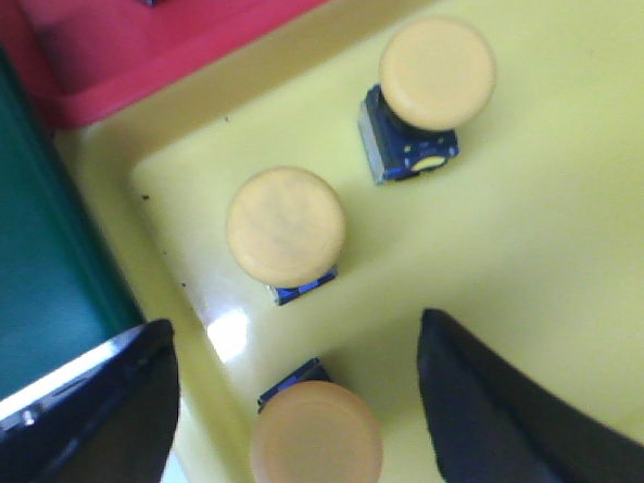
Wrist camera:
**Does the gripper have to shift right to be in line with the red tray at pixel 90,49, which stays put?**
No

**To back off from the yellow tray at pixel 519,239, should the gripper slide right or left?**
Left

**In the image, should the yellow tray at pixel 519,239 move up or down to reach the red tray at pixel 90,49?**
Up

**Would the gripper's fingertips pass the red tray at pixel 90,49 on a forward move of 9 centimeters?**
No

